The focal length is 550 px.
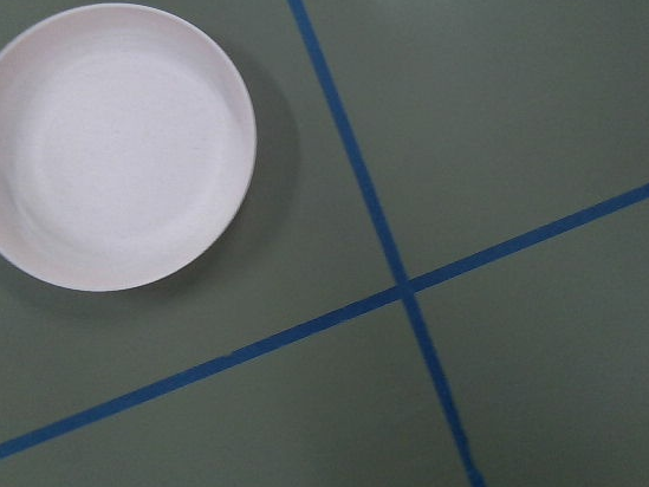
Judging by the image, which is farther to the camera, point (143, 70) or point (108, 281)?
point (143, 70)

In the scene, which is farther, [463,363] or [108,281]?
[463,363]

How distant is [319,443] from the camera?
403 millimetres

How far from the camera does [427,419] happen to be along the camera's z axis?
0.404 meters

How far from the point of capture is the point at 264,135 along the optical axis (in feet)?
1.362

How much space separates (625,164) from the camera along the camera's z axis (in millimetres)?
415

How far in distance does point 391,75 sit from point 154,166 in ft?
0.631

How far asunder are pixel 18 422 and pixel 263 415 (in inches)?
6.98

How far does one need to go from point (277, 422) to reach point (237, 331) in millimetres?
73

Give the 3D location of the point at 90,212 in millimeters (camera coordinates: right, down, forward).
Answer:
(-171, -23, 406)

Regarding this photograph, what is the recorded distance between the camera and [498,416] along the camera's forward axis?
404 millimetres

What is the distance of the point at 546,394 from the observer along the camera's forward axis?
1.329 feet

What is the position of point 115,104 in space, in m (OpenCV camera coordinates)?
(-0.156, -0.104, 0.411)

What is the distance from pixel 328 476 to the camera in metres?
0.402

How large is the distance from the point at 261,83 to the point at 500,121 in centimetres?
18.5

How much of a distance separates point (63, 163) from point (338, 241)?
0.691ft

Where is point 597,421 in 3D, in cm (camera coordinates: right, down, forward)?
(20.3, 13.2, 40.4)

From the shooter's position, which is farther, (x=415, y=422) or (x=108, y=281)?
(x=415, y=422)

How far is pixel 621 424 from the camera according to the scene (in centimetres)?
40.4

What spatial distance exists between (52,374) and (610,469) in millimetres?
416

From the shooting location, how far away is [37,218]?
39.5 centimetres
